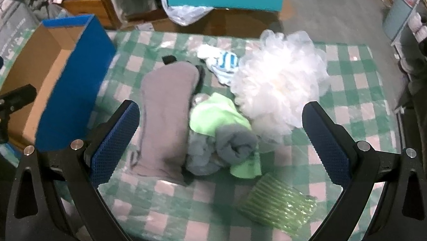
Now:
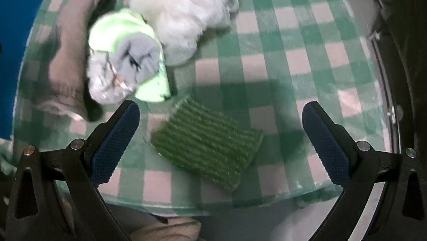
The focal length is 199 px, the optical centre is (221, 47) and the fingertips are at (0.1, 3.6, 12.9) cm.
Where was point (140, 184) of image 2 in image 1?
[226, 236]
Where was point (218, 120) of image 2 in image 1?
[288, 192]
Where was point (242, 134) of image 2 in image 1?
[303, 201]
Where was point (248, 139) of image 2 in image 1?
[307, 205]
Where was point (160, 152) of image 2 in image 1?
[246, 213]
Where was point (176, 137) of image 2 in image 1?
[261, 204]
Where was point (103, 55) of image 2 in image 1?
[203, 138]
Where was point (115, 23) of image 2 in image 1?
[215, 111]
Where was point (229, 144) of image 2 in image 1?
[296, 208]
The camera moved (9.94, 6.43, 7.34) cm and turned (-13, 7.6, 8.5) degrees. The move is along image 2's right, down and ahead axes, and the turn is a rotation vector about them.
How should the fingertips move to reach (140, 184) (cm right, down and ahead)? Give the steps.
In image 1: (226, 236)
Lens distortion: too large to triangulate
Estimated depth ~ 16.2 cm
Right of the camera ~ -8.7 cm
Down from the camera ~ 14.7 cm
Offset = (right, down, depth) - fingertips = (-8.7, 14.7, 16.2) - (0.1, 3.6, 12.9) = (-8.8, 11.1, 3.3) cm
Between the fingers? no
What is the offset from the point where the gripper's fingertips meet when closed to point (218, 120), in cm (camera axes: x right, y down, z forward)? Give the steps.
In image 1: (288, 192)
Lens distortion: too large to triangulate
Estimated depth ~ 20.8 cm
Right of the camera ~ -0.3 cm
Down from the camera ~ 8.0 cm
Offset = (right, down, depth) - fingertips = (-0.3, 8.0, 20.8) - (0.1, 3.6, 12.9) = (-0.4, 4.4, 7.9) cm
Between the fingers? no
